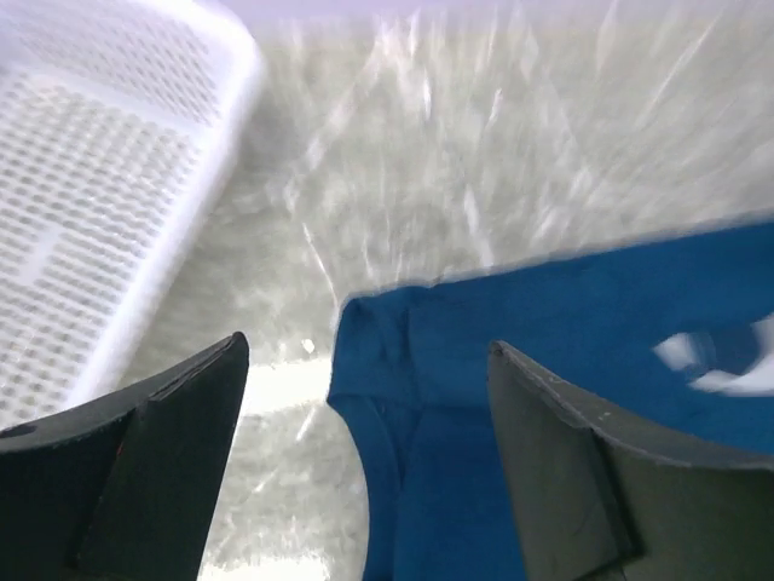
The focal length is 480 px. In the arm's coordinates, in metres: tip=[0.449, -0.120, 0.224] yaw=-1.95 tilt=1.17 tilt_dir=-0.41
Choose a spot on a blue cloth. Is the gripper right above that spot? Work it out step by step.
Blue cloth: at (589, 317)
Spot straight below the gripper: (356, 395)
Gap right in the picture ≈ 0.170 m
Gap up in the picture ≈ 0.059 m
Picture right, in the arm's axes = (cos(yaw), sin(yaw)) = (cos(-1.95), sin(-1.95)) = (-0.370, -0.929)
Picture up, in the arm's axes = (-sin(yaw), cos(yaw)) = (0.929, -0.370)
Move = gap right × picture right + gap up × picture up = 0.170 × (-0.370, -0.929) + 0.059 × (0.929, -0.370) = (-0.008, -0.180) m
Target = tip + move = (0.449, -0.120) + (-0.008, -0.180) = (0.441, -0.300) m
Distance to move = √((-0.008)² + (-0.180)²) = 0.180 m
Lined up (within 0.02 m)? 0.180 ≥ 0.02, so no
